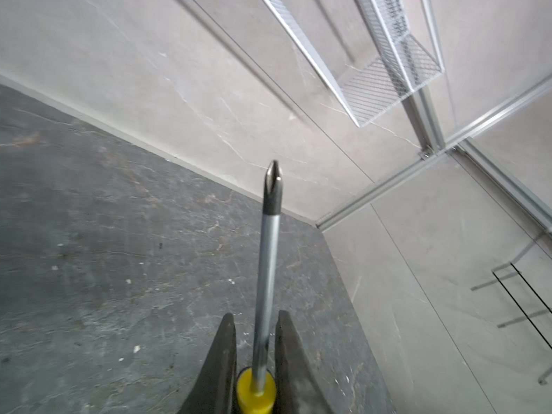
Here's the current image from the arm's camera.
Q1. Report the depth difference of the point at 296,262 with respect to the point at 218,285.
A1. The gap is 23.1 centimeters.

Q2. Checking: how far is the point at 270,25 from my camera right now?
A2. 35.3 centimeters, roughly.

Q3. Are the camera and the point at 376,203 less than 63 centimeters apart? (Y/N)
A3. N.

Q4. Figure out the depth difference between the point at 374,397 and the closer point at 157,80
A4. The point at 374,397 sits 20.3 centimeters further back.

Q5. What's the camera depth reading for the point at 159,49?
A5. 32.7 centimeters, roughly.

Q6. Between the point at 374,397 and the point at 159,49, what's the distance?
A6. Just about 76.4 centimeters.

